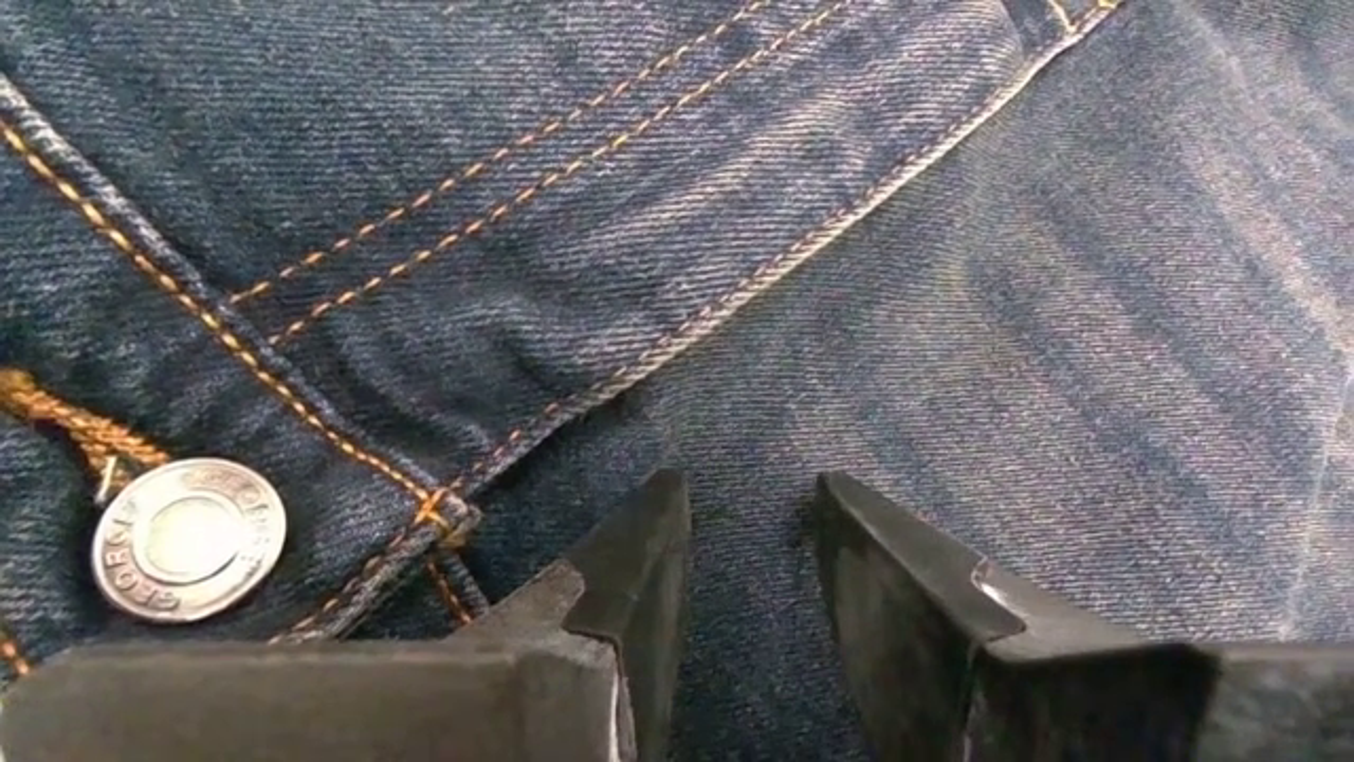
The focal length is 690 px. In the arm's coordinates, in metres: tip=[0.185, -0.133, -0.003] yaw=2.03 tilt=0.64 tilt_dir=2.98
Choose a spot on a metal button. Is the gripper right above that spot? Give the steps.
Metal button: at (189, 538)
Going straight down, the gripper lands at: (722, 506)
Gap right in the picture ≈ -0.077 m
Gap up in the picture ≈ -0.004 m
Picture right, in the arm's axes = (cos(yaw), sin(yaw)) = (cos(2.03), sin(2.03)) = (-0.443, 0.896)
Picture up, in the arm's axes = (-sin(yaw), cos(yaw)) = (-0.896, -0.443)
Move = gap right · picture right + gap up · picture up = -0.077 · (-0.443, 0.896) + (-0.004) · (-0.896, -0.443) = (0.038, -0.067) m
New position = tip + move = (0.185, -0.133) + (0.038, -0.067) = (0.223, -0.200) m
Distance to move = √(0.038² + (-0.067)²) = 0.077 m
Lined up (within 0.02 m)? 0.077 ≥ 0.02, so no
